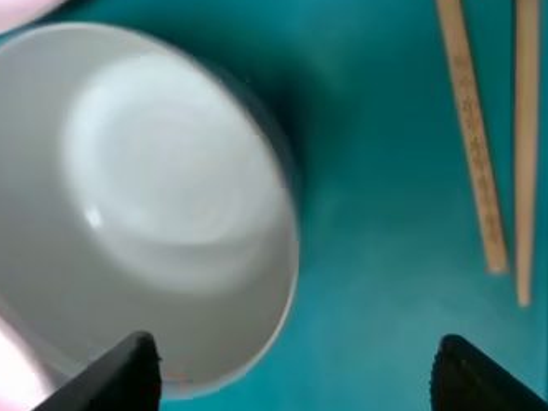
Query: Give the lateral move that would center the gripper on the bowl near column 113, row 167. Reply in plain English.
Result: The lateral offset of the bowl near column 113, row 167 from the gripper fingertips is 7.1 centimeters left.
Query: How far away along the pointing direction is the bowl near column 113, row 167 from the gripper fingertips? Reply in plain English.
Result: Looking down the gripper's axis, the fingertips are behind the bowl near column 113, row 167 by 11.6 centimeters.
